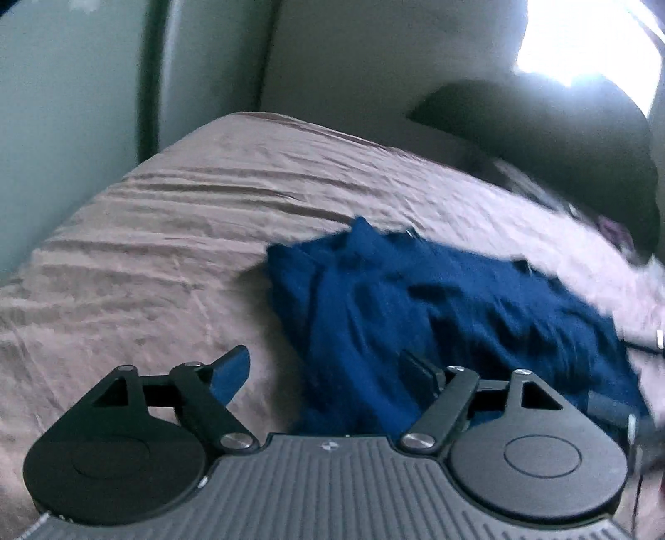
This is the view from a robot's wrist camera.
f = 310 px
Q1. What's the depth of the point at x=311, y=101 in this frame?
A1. 134.7 cm.

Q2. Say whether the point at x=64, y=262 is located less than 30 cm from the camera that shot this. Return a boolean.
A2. True

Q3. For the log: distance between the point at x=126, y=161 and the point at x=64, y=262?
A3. 64.0 cm.

